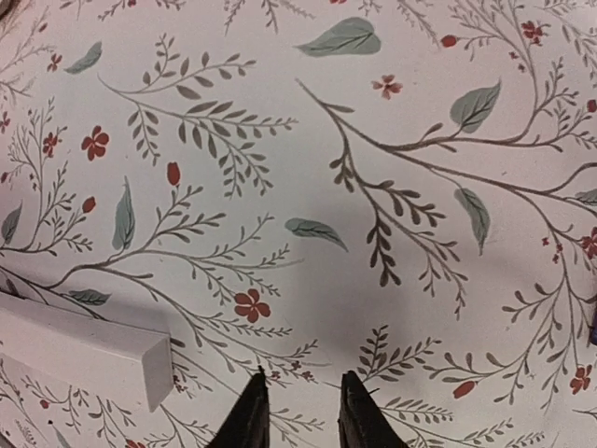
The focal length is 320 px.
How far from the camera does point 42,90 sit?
12.9 cm

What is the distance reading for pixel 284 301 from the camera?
12.1cm

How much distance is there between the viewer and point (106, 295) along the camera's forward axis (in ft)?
0.422

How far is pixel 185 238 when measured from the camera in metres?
0.123

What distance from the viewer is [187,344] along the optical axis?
126 millimetres

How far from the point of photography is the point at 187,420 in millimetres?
128

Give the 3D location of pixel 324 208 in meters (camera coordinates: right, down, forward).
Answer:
(0.009, -0.005, 0.118)

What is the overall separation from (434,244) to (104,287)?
146 millimetres

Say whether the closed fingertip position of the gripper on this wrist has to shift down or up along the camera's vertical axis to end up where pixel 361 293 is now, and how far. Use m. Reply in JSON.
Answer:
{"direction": "up", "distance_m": 0.025}

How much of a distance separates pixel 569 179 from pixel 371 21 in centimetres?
11.3

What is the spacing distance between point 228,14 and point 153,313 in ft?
0.447

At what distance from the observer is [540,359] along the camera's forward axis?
112mm

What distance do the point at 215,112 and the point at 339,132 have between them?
0.050m

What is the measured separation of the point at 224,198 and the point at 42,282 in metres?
0.120

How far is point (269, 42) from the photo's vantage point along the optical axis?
0.117 m

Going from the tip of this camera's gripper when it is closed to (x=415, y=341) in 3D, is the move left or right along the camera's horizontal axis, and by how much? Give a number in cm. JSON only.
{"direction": "right", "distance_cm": 4.6}

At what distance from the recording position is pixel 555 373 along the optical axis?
112 mm

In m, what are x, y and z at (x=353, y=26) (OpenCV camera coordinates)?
(0.022, -0.081, 0.114)

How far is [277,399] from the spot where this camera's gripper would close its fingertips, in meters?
0.040

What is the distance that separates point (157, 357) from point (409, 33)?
17.1 cm

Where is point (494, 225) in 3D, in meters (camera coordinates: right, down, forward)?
(0.079, 0.001, 0.113)

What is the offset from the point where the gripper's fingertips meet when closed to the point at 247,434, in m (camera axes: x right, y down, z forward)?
(-0.015, 0.002, -0.025)
